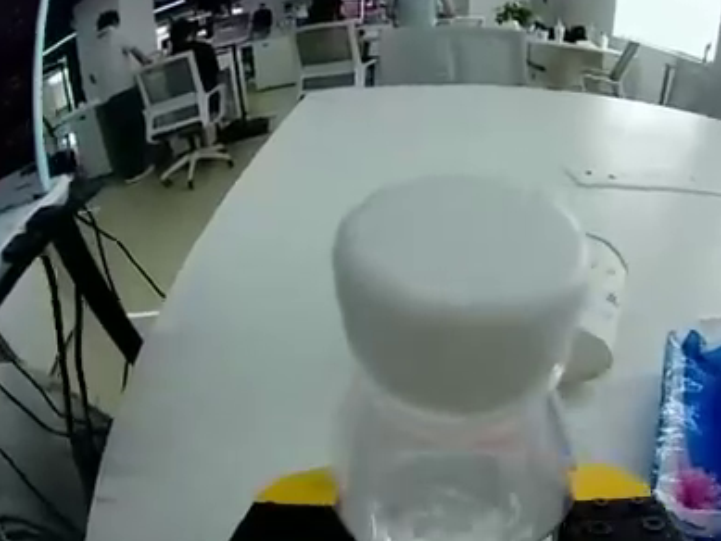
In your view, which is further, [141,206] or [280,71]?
[280,71]

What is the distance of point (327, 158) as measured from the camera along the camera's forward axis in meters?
0.547

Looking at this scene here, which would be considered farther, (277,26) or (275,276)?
(277,26)

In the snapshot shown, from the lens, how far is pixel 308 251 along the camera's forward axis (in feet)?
1.187

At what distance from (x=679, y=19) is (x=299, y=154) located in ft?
12.697

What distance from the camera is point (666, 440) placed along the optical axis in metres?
0.140

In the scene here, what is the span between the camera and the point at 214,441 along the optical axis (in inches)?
8.49

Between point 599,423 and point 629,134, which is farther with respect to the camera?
point 629,134

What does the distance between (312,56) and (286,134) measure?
6.856ft

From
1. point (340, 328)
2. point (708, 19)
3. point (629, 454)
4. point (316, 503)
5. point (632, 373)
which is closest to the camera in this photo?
point (316, 503)

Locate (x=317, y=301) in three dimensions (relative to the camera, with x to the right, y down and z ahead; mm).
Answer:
(-34, 23, 305)

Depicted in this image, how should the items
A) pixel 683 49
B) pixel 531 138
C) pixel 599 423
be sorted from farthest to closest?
1. pixel 683 49
2. pixel 531 138
3. pixel 599 423

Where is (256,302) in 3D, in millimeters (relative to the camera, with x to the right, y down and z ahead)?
(-86, 25, 313)

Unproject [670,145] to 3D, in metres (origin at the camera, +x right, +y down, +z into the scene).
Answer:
(0.578, -0.263, 0.554)

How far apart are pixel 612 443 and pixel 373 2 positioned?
3505mm

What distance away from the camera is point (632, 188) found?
41.2 cm

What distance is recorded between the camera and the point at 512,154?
1.652 ft

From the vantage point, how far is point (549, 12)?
4.391 meters

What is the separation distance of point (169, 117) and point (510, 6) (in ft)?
9.642

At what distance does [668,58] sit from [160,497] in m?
4.117

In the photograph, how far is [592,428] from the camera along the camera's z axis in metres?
0.183

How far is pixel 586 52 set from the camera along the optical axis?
2.702 meters

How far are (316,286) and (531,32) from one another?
3404mm
